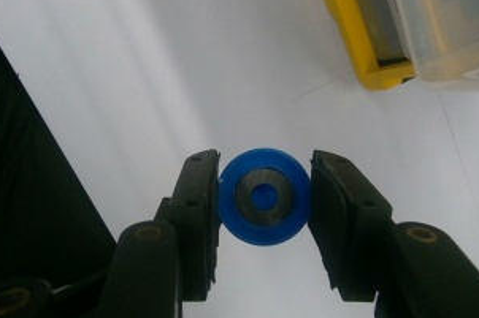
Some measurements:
Hey, how wide's the blue disc at (264, 182)?
The blue disc at (264, 182): about 0.9 in.

From where this photo was taken, how far away is the blue disc at (264, 182)?
Estimated at 3.5 in.

